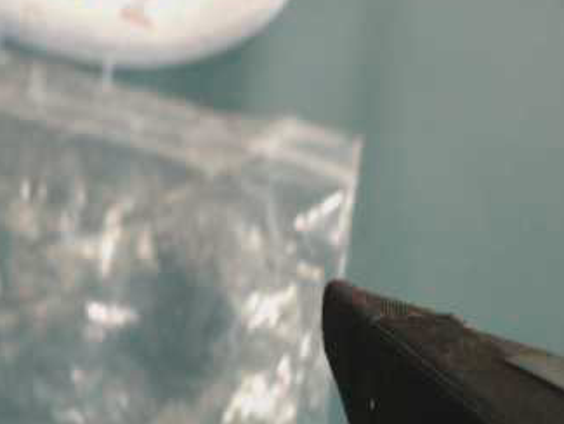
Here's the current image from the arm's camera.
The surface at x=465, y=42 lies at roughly 47.6 cm from the camera.
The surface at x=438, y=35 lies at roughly 47.4 cm from the camera.
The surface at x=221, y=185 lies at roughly 40.0 cm from the camera.
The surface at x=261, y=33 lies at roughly 44.7 cm from the camera.
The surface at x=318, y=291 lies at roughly 38.8 cm from the camera.
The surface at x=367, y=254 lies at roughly 40.3 cm from the camera.
